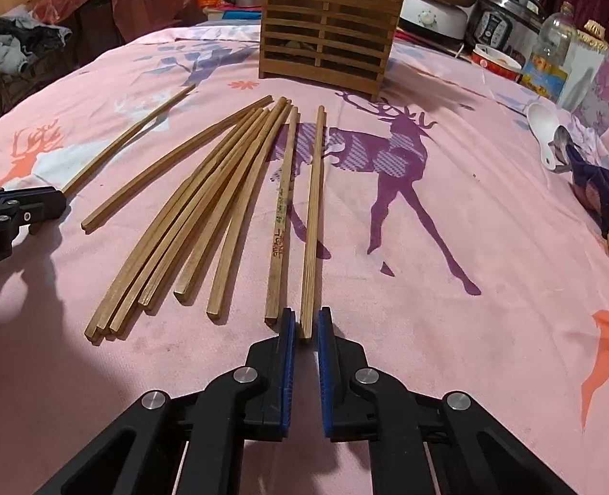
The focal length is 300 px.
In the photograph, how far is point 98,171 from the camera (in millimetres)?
176

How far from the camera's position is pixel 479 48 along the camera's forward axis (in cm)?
46.1

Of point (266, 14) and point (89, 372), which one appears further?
point (266, 14)

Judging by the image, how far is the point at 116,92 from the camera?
25.9 centimetres

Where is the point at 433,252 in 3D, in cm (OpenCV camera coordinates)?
(7.3, 0.3, 15.7)

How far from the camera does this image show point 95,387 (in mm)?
94

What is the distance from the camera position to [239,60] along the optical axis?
32.8cm

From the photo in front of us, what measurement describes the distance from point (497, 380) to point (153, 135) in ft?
0.928

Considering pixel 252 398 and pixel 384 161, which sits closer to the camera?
pixel 252 398

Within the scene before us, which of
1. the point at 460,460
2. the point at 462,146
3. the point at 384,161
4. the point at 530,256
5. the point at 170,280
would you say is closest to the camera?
the point at 460,460

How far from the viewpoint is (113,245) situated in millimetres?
140

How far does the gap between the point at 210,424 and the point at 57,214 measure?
17.7 cm

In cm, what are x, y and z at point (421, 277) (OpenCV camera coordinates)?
(6.1, 1.6, 14.6)

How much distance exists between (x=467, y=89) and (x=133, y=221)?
487 mm

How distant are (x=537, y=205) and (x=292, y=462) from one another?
0.259 m

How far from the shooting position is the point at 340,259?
150mm

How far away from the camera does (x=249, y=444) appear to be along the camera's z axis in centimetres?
9.2

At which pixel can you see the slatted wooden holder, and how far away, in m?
[331, 39], 0.254 m
